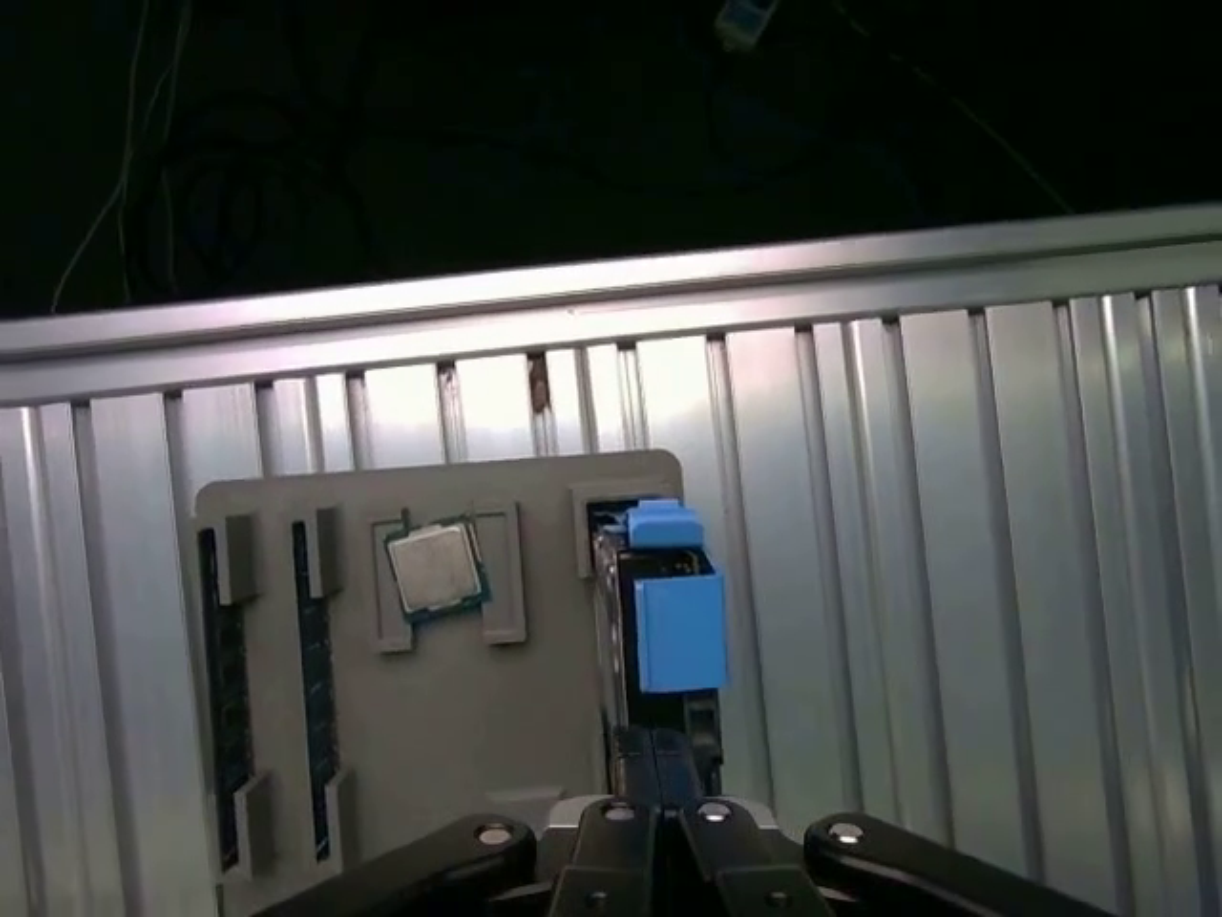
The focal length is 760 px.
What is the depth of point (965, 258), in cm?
33.8
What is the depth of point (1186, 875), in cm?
33.8
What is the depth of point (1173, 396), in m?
0.341
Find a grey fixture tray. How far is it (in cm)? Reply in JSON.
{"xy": [480, 747], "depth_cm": 32.2}
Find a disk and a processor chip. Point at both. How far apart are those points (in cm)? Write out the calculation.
Disk: pixel (678, 619), depth ≈ 17.3 cm
Processor chip: pixel (436, 566), depth ≈ 31.0 cm
Gap in the image plane ≈ 8.7 cm
Depth gap = 31.0 − 17.3 = 13.7 cm
Total distance = √(gap in the image plane² + depth gap²) = √(8.7² + 13.7²) = 16.2 cm
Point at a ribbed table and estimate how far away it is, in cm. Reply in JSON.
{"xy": [917, 575], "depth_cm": 33.6}
